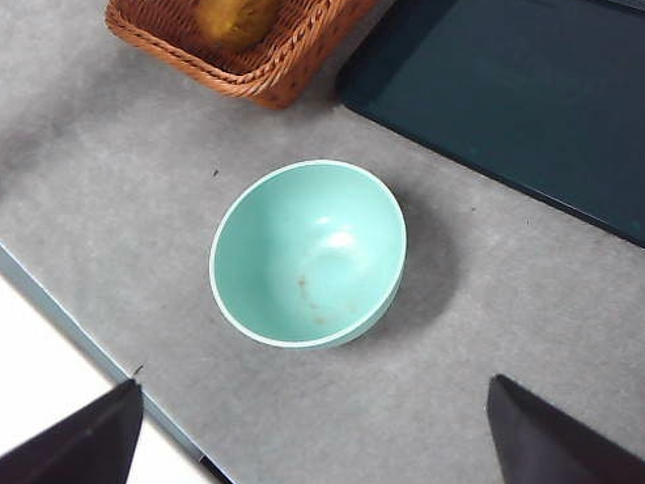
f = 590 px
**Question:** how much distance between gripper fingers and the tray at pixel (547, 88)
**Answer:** 34.4 cm

